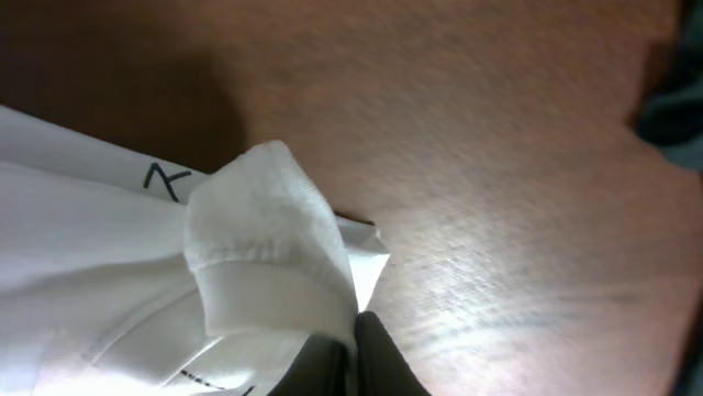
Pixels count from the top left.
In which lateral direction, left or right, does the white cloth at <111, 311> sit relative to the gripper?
left
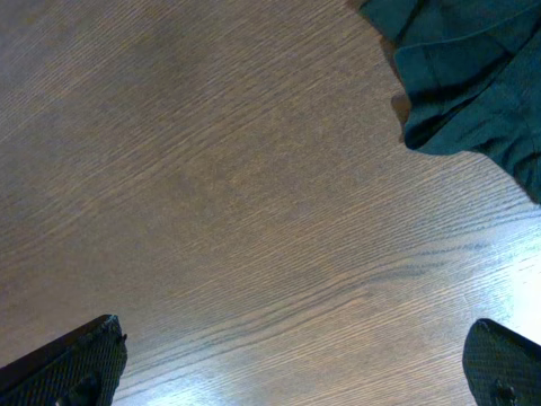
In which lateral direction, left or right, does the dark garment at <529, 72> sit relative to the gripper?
right
